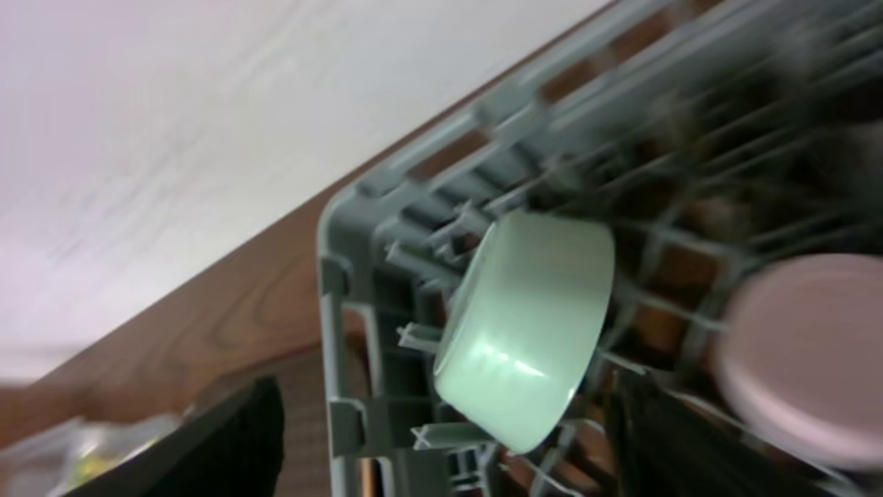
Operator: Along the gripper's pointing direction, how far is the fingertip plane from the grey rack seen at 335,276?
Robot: 7.6 in
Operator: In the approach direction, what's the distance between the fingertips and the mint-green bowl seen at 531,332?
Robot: 3.5 in
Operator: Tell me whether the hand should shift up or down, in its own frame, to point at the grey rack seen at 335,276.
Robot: Down
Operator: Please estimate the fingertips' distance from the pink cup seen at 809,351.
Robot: 5.9 in
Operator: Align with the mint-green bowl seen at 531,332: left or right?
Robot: Right
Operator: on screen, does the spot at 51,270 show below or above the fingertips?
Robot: Above
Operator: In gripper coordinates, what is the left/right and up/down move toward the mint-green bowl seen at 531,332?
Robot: Right by 1.6 in and down by 1.7 in
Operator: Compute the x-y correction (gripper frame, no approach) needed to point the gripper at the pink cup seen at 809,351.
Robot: Right by 5.3 in and down by 1.2 in
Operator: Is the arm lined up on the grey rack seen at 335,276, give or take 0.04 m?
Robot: No
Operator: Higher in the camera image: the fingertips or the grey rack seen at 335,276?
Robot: The grey rack seen at 335,276
